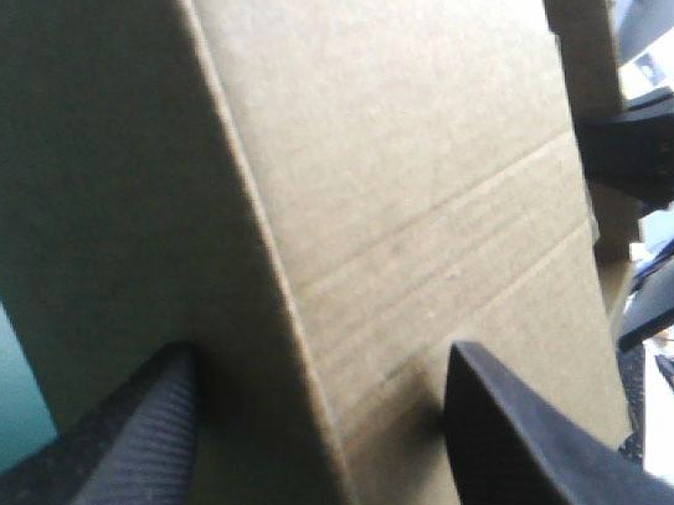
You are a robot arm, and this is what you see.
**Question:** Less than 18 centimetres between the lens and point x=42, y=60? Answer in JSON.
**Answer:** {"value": true}

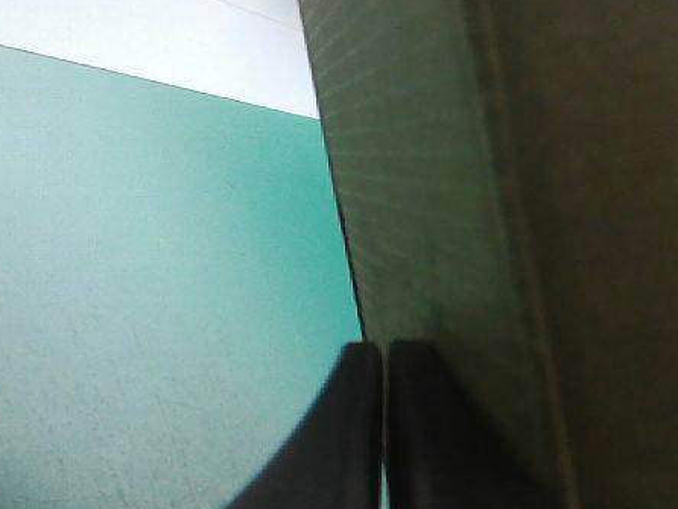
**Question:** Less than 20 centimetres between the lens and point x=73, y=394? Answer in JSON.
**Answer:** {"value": false}

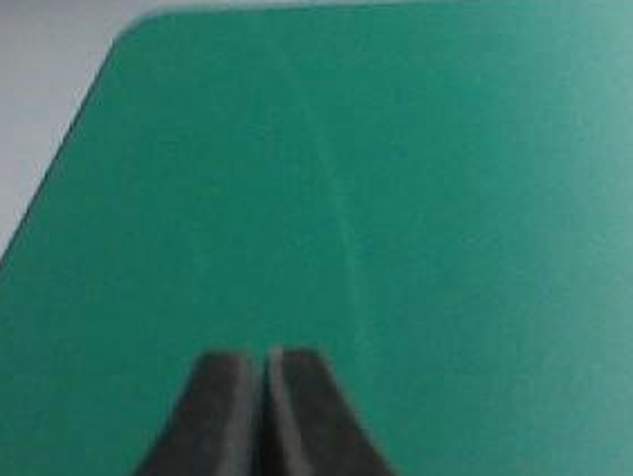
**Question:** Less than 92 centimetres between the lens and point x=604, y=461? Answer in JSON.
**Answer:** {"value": true}

